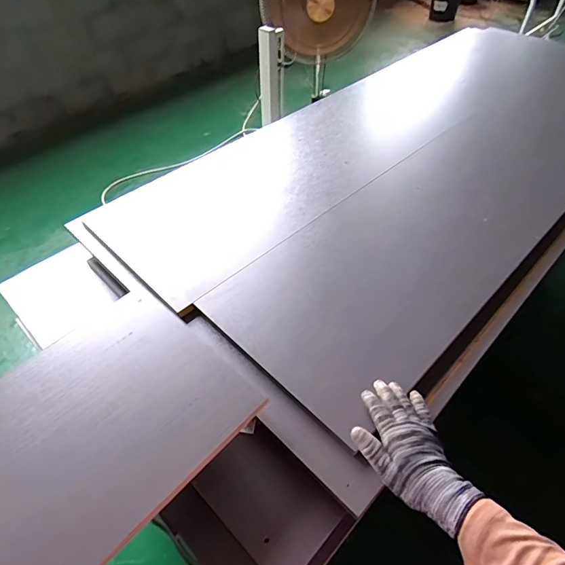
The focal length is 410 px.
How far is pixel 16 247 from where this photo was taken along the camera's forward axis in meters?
2.074

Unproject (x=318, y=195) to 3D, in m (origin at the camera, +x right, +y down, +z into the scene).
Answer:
(0.082, -0.195, 0.920)

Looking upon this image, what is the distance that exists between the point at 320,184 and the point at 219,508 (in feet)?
2.242

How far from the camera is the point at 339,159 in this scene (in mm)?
1026

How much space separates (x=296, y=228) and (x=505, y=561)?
24.05 inches

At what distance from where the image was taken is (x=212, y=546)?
548mm

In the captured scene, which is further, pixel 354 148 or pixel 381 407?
pixel 354 148

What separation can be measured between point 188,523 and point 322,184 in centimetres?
71.4

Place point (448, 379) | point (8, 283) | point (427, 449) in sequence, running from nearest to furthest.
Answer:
1. point (427, 449)
2. point (448, 379)
3. point (8, 283)

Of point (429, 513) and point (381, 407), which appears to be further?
point (381, 407)

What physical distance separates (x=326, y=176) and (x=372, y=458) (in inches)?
25.93

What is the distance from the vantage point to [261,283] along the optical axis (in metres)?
0.778

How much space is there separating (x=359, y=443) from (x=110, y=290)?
23.97 inches

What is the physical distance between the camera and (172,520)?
1.883 ft

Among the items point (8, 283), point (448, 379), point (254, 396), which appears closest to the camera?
point (254, 396)

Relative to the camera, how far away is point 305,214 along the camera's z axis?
878 millimetres

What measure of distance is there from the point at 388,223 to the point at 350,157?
23.6 centimetres

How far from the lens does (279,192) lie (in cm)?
93.2

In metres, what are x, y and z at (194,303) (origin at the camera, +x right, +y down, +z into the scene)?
(-0.153, 0.035, 0.718)

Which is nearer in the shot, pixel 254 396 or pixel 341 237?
pixel 254 396

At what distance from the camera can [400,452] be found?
50.1 cm

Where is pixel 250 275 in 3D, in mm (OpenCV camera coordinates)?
(-59, -14, 771)

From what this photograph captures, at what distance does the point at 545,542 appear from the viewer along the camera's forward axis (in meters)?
0.417
